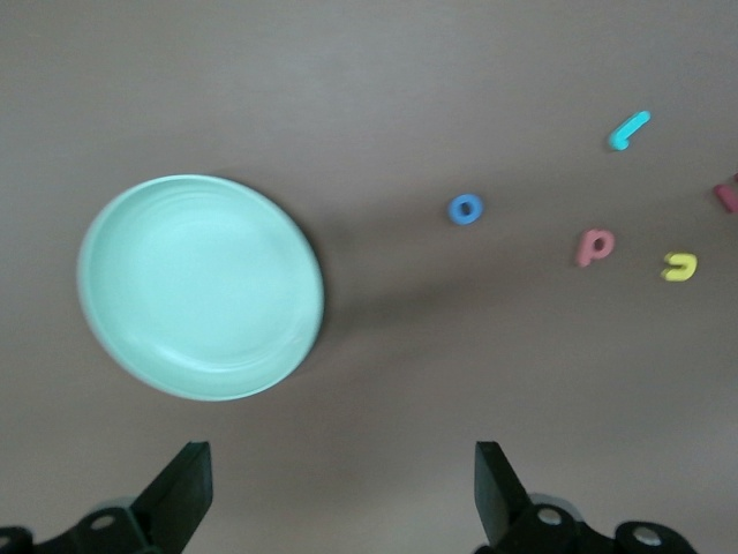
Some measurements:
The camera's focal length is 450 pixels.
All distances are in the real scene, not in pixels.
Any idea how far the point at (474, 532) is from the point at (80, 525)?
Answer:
47.1 centimeters
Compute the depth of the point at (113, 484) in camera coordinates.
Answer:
45.9 centimeters
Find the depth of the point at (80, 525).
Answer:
10.3 centimeters
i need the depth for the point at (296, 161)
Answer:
36.3 centimeters
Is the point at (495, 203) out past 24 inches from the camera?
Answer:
no
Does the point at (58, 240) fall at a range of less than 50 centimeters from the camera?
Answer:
yes
